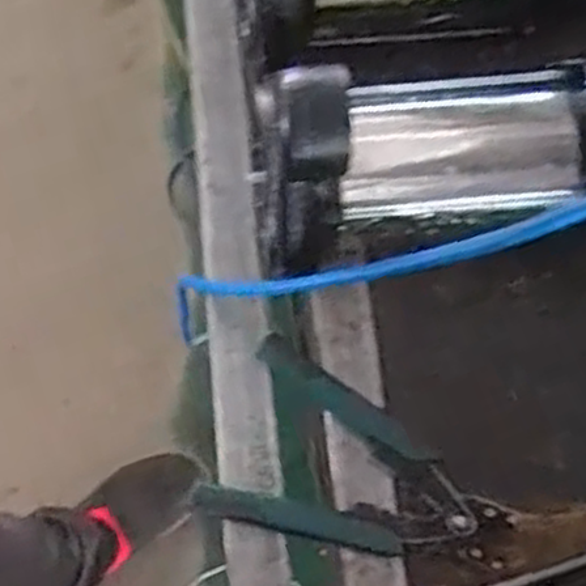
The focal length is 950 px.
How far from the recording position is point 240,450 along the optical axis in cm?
57.0

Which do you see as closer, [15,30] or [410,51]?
[410,51]

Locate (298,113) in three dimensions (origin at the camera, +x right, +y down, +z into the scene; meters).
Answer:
(0.003, -0.089, 0.470)

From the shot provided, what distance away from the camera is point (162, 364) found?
4.421ft

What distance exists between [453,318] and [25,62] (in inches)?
46.43

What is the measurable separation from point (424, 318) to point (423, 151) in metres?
0.107

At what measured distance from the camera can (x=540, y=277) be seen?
1.973 feet

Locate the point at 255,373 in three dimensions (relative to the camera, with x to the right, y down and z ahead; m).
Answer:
(-0.023, 0.049, 0.581)

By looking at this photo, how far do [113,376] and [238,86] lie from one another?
78.6 cm

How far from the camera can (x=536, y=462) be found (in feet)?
1.931

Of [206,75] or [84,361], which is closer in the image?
[206,75]

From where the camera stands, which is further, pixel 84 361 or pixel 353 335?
pixel 84 361

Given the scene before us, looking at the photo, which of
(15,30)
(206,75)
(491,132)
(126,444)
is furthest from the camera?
(15,30)

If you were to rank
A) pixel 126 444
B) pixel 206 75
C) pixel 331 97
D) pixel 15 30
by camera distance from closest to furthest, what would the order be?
1. pixel 331 97
2. pixel 206 75
3. pixel 126 444
4. pixel 15 30

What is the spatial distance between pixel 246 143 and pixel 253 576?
0.268 metres

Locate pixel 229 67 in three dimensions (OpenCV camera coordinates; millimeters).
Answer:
(-43, -151, 635)

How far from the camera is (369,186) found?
21.45 inches

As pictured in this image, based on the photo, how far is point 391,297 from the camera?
0.597 m

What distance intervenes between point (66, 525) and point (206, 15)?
2.412ft

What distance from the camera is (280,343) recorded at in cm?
57.9

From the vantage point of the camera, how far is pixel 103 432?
131.8 cm

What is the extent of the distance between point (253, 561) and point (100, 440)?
80.4 centimetres

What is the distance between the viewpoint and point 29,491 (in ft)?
4.223
